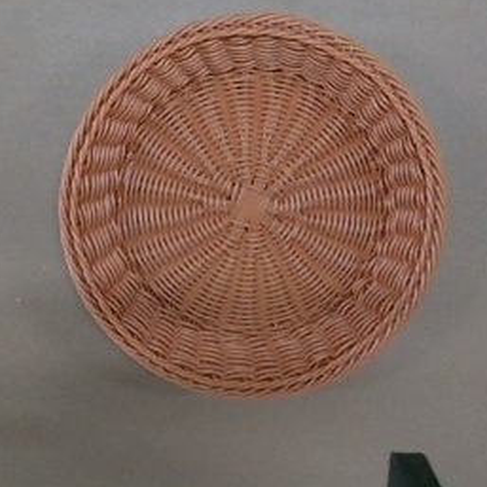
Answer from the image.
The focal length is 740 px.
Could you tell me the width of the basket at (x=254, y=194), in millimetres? Something like 292 mm.
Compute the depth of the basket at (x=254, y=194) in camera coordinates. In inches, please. Around 23.4 in.
